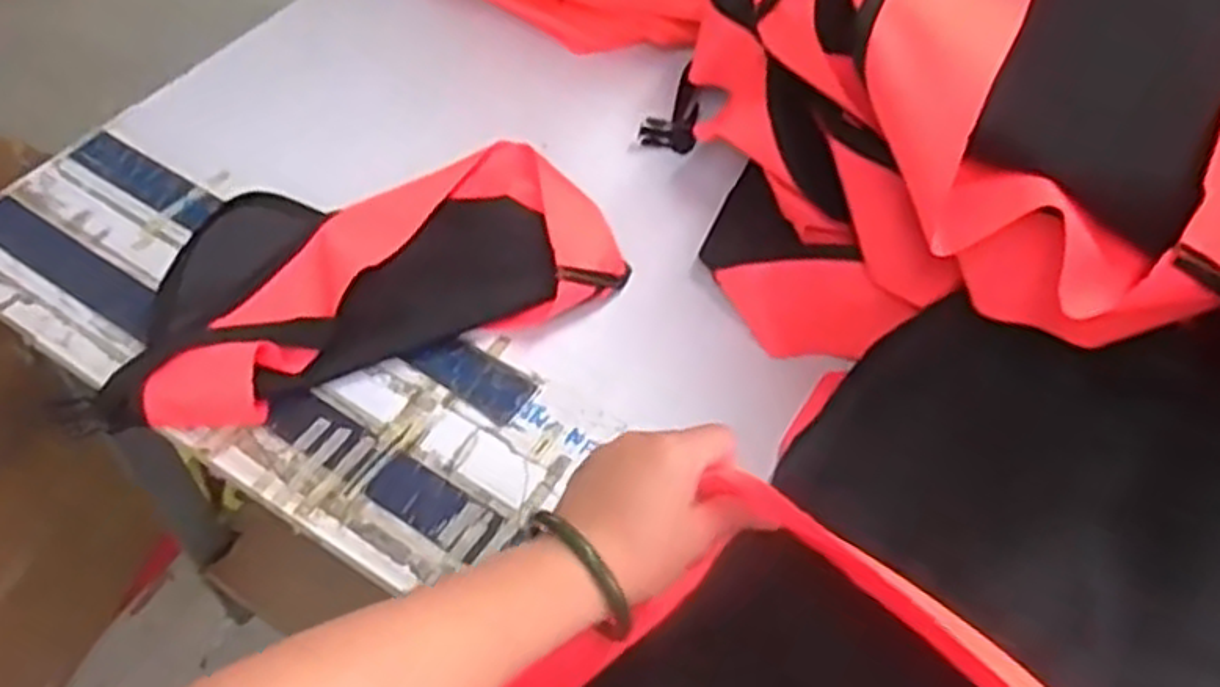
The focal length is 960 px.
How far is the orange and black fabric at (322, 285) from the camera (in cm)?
68.4
